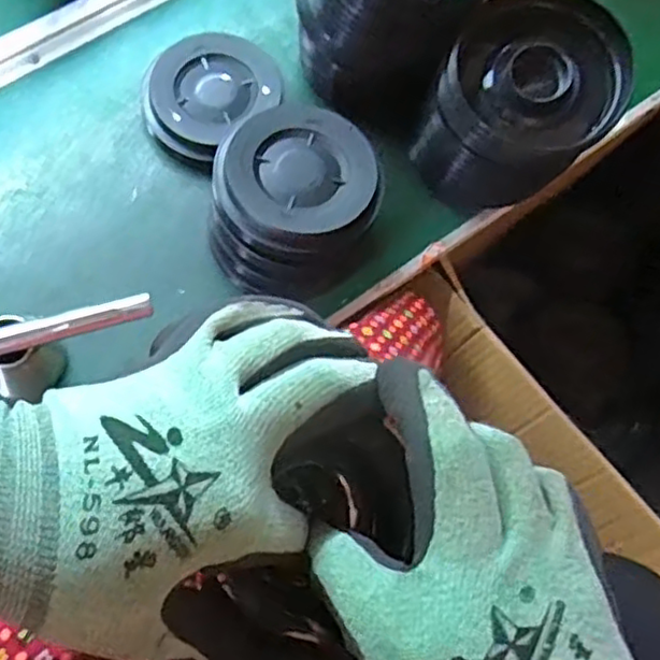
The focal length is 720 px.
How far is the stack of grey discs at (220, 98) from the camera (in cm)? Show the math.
Opposite edges: (155, 139), (260, 48)
Physical span ~ 11.8 cm
Span in pixels = sqrt((260 - 155)**2 + (139 - 48)**2) = 139 px
Depth = focal length * physical span / span in pixels = 720 * 11.8 / 139 = 61.1 cm
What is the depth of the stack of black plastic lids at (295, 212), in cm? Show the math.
Opposite edges: (295, 103), (295, 299)
Physical span ~ 15.1 cm
Span in pixels = 299 - 103 = 196 px
Depth = focal length * physical span / span in pixels = 720 * 15.1 / 196 = 55.5 cm
